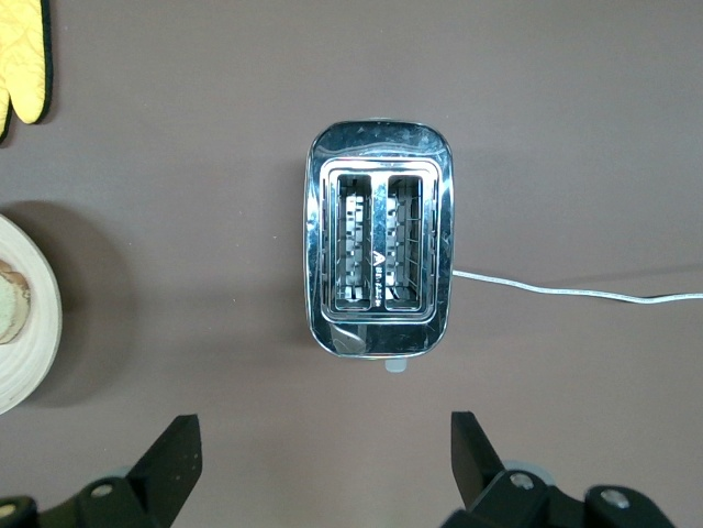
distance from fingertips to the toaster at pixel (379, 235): 29.3 centimeters
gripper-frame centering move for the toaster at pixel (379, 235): 4.0 centimeters to the right, 5.8 centimeters up
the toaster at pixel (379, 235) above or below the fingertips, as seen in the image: above
